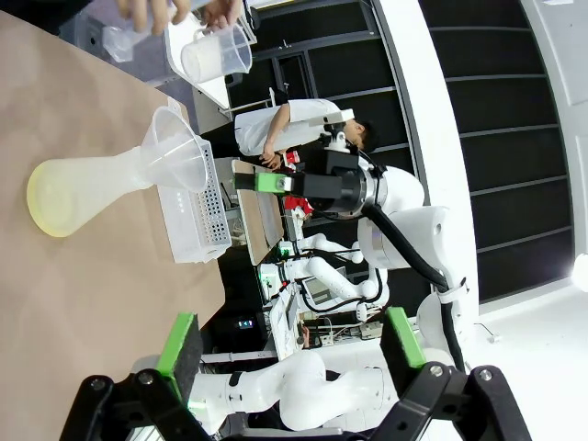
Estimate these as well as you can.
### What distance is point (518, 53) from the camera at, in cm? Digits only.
376.8

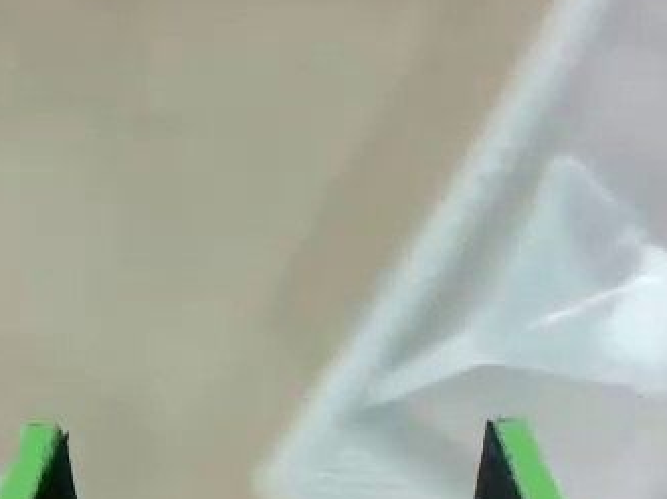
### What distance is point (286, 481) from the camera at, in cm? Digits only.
28.3

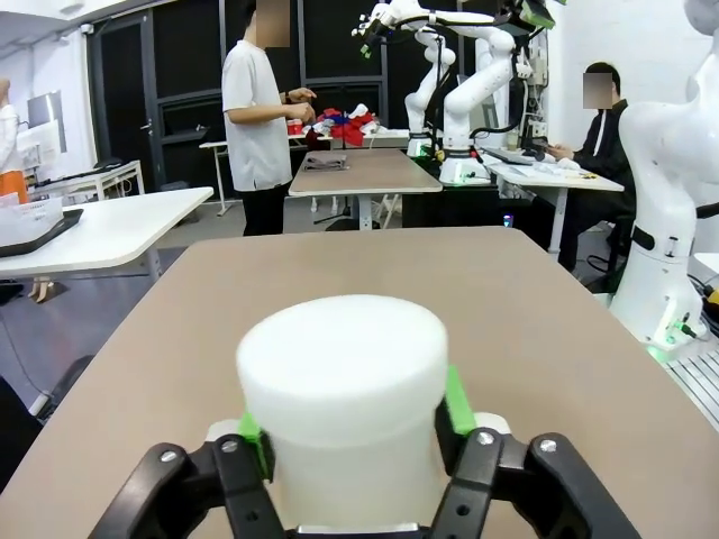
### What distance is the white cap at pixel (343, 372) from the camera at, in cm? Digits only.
10.2

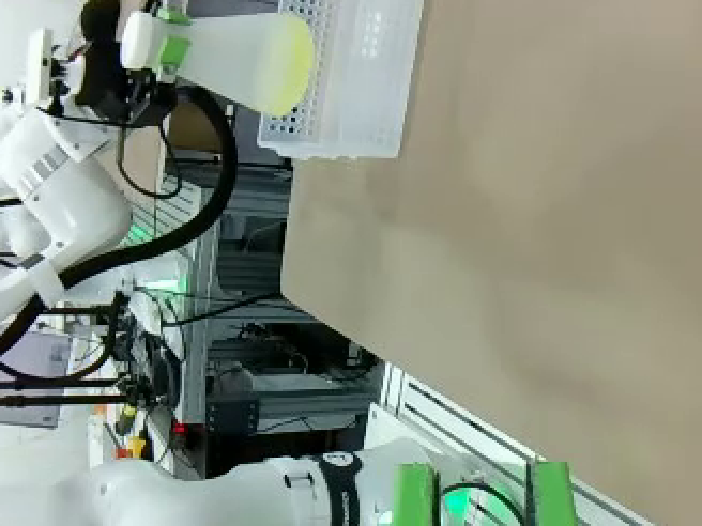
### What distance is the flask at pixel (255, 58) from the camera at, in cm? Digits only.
72.9

